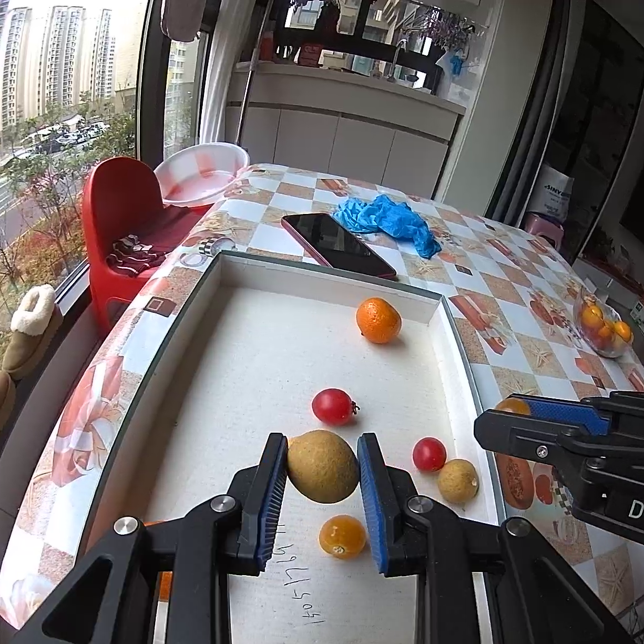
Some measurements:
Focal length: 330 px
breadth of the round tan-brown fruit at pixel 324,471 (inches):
0.9
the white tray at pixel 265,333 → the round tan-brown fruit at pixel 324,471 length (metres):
0.166
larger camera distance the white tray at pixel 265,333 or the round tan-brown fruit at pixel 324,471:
white tray
